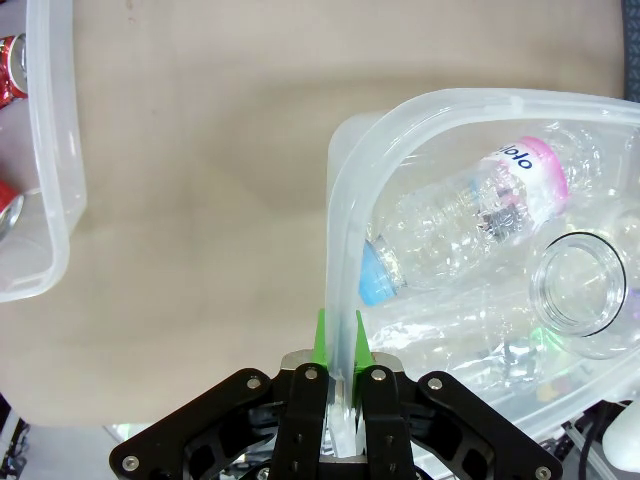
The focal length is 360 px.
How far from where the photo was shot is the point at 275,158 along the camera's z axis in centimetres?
28.4

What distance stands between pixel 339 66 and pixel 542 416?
309 millimetres

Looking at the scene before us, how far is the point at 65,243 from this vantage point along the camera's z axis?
17.5 centimetres

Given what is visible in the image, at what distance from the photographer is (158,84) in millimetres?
239

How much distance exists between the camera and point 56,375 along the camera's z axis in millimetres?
322

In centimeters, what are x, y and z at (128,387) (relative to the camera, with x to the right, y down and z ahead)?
(-21.6, 16.0, 34.8)

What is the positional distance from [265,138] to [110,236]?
158 millimetres

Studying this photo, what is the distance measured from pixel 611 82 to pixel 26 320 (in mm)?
743

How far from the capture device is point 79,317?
30.1 cm

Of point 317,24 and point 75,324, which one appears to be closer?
point 317,24

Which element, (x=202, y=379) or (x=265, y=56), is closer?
(x=265, y=56)

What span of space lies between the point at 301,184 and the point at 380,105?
9.4cm

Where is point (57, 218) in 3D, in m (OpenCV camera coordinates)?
(-0.147, -0.015, 0.165)

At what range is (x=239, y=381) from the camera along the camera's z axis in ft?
0.334

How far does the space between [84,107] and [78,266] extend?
0.468ft

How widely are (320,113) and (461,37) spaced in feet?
0.492

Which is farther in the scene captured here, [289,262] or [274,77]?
[289,262]

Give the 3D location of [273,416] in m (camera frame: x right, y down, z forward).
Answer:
(-0.014, 0.052, 0.101)

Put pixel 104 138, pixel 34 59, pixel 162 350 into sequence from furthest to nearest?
pixel 162 350 > pixel 104 138 > pixel 34 59

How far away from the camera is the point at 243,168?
282 millimetres

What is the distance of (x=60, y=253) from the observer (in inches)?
6.85

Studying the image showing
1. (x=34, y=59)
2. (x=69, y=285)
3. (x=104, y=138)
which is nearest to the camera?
(x=34, y=59)

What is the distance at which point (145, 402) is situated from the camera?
1.185 ft
